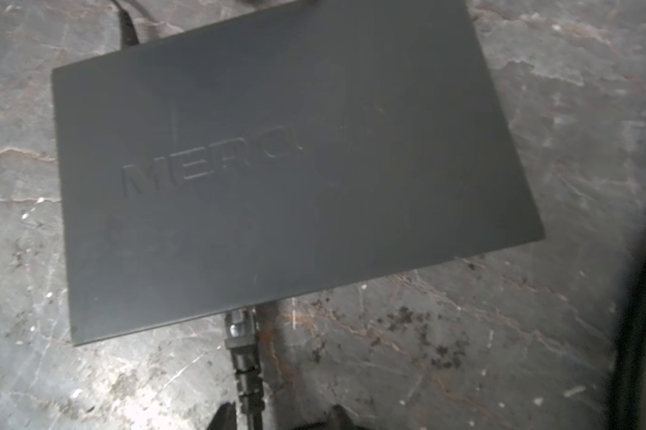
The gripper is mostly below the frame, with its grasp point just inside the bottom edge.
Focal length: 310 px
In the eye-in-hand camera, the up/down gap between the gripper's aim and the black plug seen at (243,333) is 1.0 centimeters up.
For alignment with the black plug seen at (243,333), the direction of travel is left.
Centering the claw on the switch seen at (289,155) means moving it 0.5 centimeters right and 6.2 centimeters up.
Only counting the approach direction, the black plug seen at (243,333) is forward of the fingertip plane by 2.4 centimeters.
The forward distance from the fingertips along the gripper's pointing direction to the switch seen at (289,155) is 5.6 centimeters.
